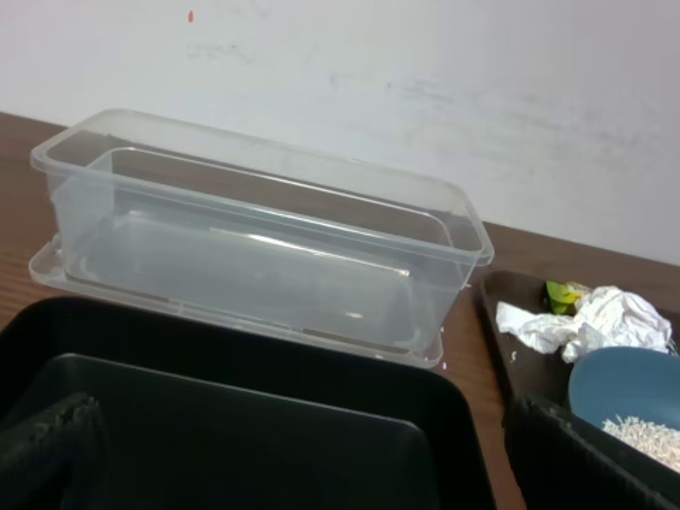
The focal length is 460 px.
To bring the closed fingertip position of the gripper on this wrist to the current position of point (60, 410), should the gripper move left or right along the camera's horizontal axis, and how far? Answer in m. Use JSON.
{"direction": "left", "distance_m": 0.042}

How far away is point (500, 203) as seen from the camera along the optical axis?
2.051 feet

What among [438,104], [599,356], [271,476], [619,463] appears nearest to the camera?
[619,463]

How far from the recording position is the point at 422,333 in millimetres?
364

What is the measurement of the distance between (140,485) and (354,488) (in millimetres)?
115

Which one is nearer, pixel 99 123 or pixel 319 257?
pixel 319 257

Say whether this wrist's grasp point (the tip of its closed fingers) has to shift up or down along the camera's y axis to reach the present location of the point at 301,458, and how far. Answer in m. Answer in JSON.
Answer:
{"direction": "down", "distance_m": 0.084}

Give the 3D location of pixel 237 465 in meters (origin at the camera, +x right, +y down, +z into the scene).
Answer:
(-0.057, 0.117, 0.251)

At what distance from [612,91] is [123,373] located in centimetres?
58.7

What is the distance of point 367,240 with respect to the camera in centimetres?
30.5

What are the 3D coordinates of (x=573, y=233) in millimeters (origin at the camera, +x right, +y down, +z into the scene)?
(314, -30, 646)

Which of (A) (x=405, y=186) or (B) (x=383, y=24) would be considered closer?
(A) (x=405, y=186)

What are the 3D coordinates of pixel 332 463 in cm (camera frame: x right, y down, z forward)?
(-0.5, 12.2, 26.7)

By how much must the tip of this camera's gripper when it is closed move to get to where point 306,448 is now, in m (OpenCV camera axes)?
(-0.012, 0.081, 0.176)

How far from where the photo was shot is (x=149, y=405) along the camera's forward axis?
0.266 meters

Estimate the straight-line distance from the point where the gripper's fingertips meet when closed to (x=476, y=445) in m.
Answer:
0.194

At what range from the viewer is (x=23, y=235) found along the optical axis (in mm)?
372

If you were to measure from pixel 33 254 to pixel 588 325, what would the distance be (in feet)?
1.527

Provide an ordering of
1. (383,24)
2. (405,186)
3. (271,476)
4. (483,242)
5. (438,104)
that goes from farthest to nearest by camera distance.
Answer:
(438,104) > (383,24) > (405,186) > (483,242) > (271,476)

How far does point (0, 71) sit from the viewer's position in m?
0.545

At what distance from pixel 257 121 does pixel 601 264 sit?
18.55 inches

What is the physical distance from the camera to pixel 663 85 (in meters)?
0.547

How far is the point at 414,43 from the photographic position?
525 millimetres

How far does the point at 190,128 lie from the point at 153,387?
229 millimetres

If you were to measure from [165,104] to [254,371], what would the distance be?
1.360 feet

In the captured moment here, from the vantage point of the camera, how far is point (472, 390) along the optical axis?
35.0 centimetres

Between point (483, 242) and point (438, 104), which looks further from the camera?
point (438, 104)
